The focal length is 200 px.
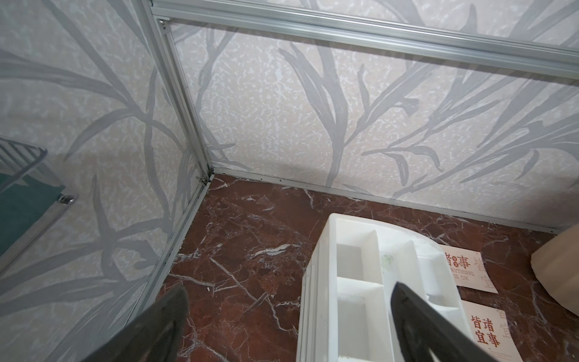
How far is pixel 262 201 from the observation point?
571 millimetres

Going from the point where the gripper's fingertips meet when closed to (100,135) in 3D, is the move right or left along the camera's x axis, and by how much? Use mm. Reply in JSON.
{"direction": "left", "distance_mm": 298}

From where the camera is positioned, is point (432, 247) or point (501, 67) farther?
point (501, 67)

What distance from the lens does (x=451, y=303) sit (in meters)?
0.248

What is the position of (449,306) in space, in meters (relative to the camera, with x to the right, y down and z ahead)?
(0.197, 0.145, 0.247)

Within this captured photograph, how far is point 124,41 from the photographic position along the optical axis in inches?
13.14

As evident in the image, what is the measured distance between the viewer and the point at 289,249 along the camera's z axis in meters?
0.497

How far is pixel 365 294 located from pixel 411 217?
42.6cm

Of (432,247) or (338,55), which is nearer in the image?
(432,247)

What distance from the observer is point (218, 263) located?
0.466 m

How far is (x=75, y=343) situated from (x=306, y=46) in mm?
614

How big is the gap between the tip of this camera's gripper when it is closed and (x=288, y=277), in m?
0.396

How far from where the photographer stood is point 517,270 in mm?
507

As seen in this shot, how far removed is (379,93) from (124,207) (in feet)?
1.782

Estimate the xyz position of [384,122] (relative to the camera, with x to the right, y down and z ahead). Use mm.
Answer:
(218, -121, 460)

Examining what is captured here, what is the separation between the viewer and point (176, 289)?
90 millimetres

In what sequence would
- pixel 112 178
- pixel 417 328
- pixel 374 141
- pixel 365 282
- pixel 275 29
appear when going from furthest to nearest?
pixel 374 141
pixel 112 178
pixel 275 29
pixel 365 282
pixel 417 328

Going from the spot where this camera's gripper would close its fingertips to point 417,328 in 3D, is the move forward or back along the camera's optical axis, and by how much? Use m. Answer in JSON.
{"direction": "back", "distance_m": 0.019}

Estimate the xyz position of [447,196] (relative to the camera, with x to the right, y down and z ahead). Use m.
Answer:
(0.468, 0.046, 0.594)

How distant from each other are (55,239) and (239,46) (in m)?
0.406

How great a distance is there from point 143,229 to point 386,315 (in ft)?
1.577

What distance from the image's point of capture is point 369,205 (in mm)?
589

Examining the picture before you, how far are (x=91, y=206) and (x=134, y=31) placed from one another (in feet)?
0.928

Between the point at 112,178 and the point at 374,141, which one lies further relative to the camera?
the point at 374,141

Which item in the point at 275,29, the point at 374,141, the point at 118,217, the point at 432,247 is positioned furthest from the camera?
the point at 374,141

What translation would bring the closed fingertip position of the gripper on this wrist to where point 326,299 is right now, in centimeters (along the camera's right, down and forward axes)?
(3.8, 6.3, 11.1)

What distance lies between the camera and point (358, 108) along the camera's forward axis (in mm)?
443
